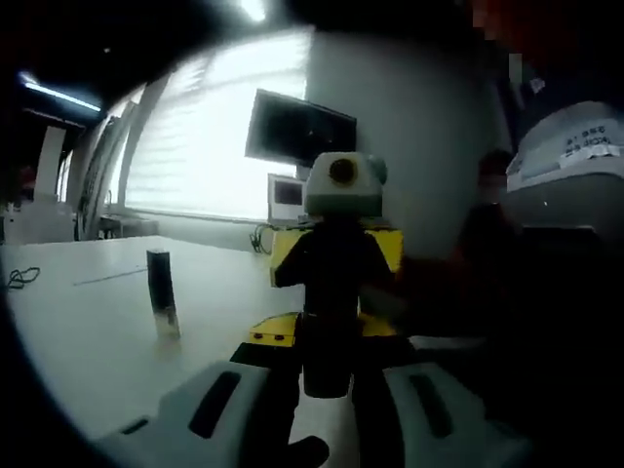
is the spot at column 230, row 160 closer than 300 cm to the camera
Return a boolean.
true
